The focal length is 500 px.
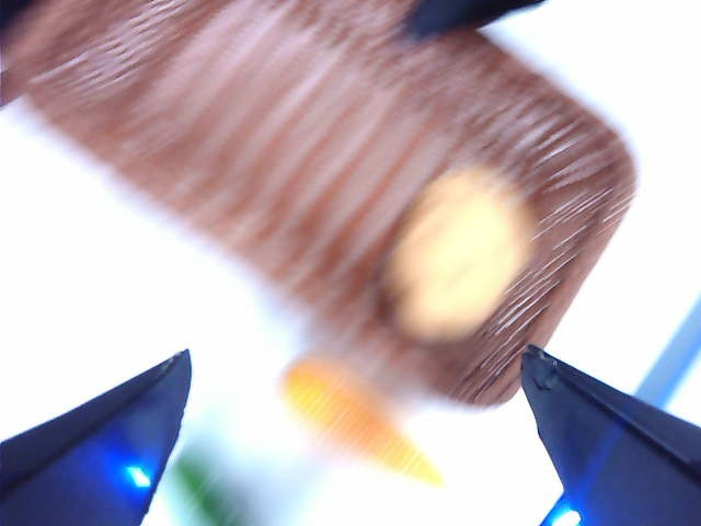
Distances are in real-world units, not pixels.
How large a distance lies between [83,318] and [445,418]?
0.28 metres

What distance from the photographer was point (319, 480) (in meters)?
0.34

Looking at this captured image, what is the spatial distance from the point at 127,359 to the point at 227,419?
3.39 inches

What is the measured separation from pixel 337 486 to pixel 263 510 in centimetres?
5.2

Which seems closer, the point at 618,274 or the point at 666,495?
the point at 666,495

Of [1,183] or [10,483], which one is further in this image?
[1,183]

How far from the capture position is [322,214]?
339 mm

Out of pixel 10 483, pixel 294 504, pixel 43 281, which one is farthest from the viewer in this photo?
pixel 43 281

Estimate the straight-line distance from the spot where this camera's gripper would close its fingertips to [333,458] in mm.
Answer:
234

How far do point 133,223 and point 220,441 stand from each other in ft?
0.57

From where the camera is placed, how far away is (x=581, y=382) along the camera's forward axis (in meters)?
0.10

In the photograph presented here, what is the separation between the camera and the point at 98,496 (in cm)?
7.9

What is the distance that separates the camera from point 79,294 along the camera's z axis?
37.8cm

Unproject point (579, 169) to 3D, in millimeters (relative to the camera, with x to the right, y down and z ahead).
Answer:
(151, -64, 341)

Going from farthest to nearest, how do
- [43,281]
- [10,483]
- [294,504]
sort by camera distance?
1. [43,281]
2. [294,504]
3. [10,483]

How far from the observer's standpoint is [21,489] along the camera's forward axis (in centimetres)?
6.3

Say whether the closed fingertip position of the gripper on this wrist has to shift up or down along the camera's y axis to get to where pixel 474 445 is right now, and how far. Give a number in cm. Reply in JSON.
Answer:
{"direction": "down", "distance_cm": 9.7}

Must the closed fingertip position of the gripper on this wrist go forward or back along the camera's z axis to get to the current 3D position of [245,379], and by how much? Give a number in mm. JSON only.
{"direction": "forward", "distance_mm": 220}

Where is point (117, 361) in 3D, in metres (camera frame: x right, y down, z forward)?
(-0.175, 0.071, 0.364)

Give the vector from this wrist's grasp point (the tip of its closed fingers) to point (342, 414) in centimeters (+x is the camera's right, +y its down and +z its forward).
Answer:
(-1.1, 7.1, 18.8)

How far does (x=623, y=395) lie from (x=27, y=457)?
9.4 centimetres

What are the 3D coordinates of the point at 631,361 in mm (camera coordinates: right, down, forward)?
(193, 69, 354)

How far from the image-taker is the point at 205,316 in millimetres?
359

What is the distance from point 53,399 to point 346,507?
22.6 centimetres

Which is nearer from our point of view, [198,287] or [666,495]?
[666,495]

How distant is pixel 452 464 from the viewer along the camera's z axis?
1.110 ft

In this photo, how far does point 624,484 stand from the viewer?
0.08 meters
